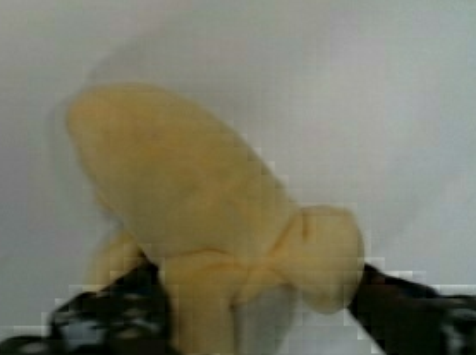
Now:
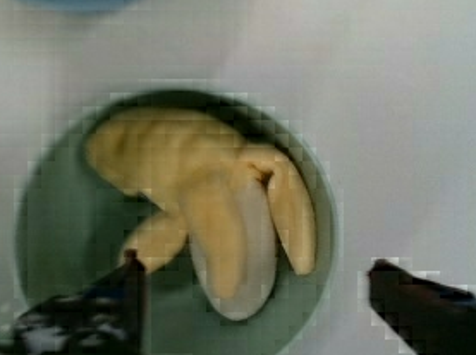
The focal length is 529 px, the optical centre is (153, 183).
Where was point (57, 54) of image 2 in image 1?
out of view
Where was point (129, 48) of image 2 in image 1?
out of view
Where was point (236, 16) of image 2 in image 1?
out of view
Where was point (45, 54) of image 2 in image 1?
out of view
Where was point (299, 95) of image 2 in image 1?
out of view
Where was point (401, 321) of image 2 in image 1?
on the gripper
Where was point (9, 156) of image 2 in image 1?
out of view
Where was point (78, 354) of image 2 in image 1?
on the gripper
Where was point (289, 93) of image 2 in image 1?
out of view
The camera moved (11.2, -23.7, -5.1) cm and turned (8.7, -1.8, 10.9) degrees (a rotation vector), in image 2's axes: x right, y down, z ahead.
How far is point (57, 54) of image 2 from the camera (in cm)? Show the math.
Match in image 1: out of view, so can't triangulate
Depth: about 28.3 cm
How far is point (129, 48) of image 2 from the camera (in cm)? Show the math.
Match in image 1: out of view, so can't triangulate
Depth: about 28.0 cm
